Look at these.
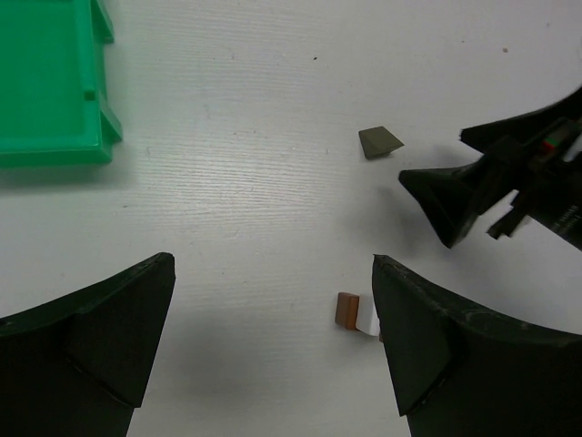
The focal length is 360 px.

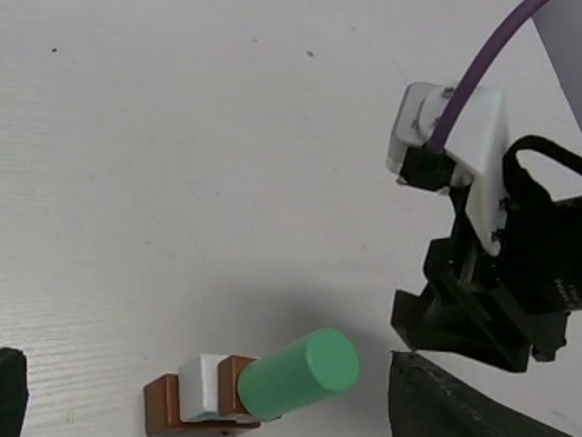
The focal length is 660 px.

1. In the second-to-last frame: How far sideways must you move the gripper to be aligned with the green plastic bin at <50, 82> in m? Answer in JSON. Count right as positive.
{"right_m": -0.197}
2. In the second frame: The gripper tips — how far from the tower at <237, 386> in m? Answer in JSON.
{"estimate_m": 0.178}
